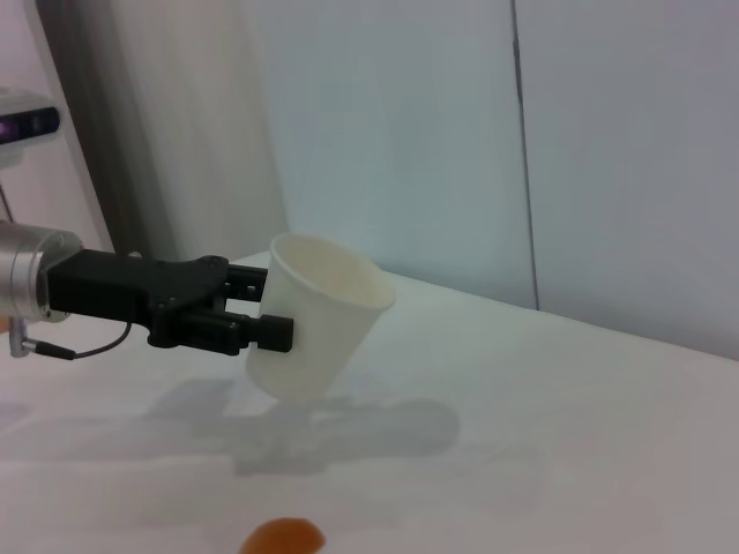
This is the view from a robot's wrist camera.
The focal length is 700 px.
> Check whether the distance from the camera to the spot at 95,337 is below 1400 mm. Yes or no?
yes
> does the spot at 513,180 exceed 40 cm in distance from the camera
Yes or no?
yes
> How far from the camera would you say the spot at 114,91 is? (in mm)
1563 mm
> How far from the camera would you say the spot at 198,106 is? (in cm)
127.4 cm
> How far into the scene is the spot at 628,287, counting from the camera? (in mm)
531 mm
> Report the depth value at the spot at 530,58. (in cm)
53.1 cm
